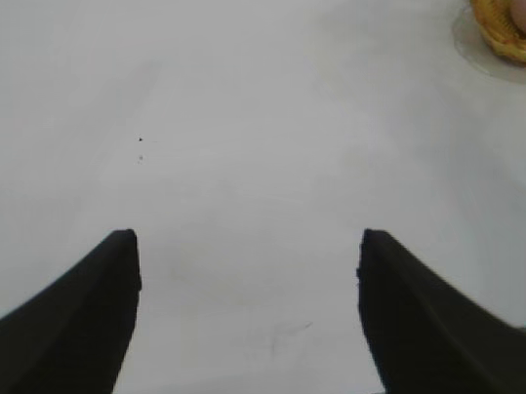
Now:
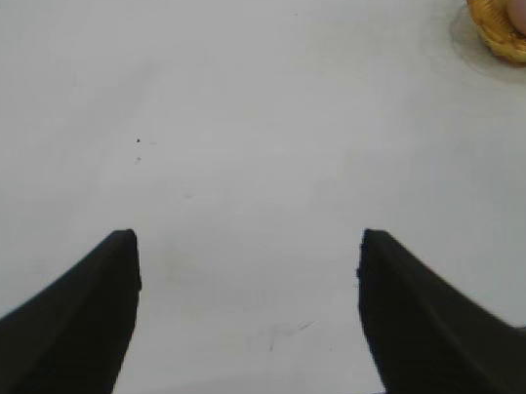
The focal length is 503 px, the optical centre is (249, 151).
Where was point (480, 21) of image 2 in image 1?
[483, 21]
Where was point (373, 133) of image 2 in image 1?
[374, 133]
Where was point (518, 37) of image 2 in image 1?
[521, 37]
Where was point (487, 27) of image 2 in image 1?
[490, 27]
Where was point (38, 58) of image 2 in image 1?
[39, 56]
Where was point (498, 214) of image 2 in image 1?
[500, 214]
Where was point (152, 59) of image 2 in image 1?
[154, 59]
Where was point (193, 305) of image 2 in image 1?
[193, 305]
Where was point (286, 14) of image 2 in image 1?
[288, 13]
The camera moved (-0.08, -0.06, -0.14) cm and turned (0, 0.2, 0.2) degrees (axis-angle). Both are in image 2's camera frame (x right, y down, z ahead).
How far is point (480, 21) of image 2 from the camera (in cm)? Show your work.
Match in image 1: (483, 21)
Lens distortion: small
Without the rotation = (483, 21) rotated by (0, -0.2, -0.2) degrees = (480, 20)
Parallax in y = 20 - 21 = -1 px, too small to triangulate
Depth by eye ≈ 43.9 cm
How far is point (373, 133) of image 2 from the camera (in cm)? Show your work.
Match in image 1: (374, 133)
Lens distortion: small
Without the rotation = (374, 133) rotated by (0, -0.2, -0.2) degrees = (372, 133)
Parallax in x = 372 - 373 = -1 px, too small to triangulate
Depth by eye ≈ 42.2 cm
